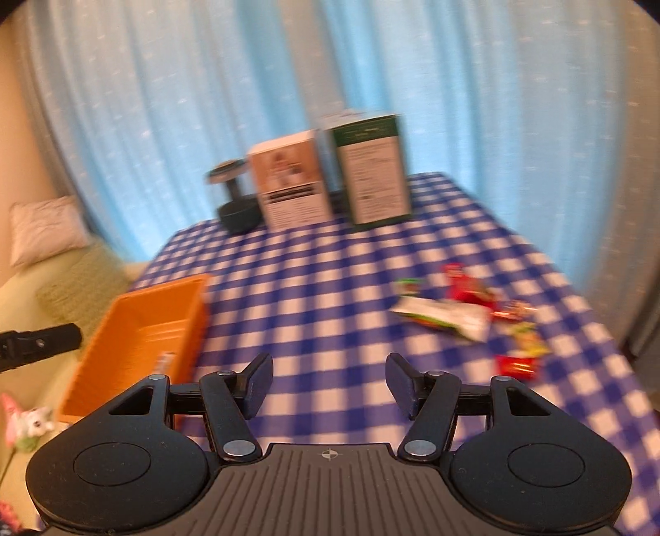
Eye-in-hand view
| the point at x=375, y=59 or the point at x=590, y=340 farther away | the point at x=375, y=59 |
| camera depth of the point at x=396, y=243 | 51.7cm |
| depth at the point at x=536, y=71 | 50.5cm |
